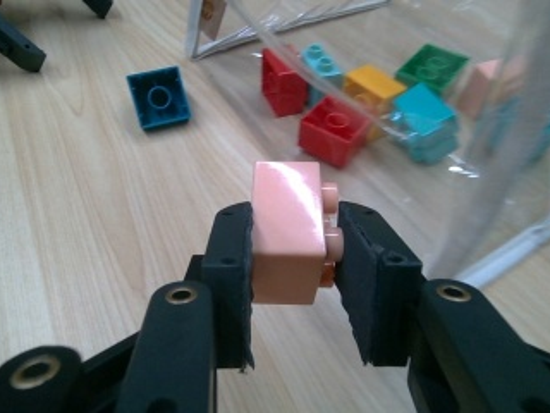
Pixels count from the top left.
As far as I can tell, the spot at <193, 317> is 63 mm from the camera.
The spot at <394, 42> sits 308 mm from the camera.
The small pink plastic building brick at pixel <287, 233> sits 95 mm from the camera.
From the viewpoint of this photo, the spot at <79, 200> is 198 mm away.
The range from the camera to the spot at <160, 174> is 212 mm.
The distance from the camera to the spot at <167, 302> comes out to 66 mm.
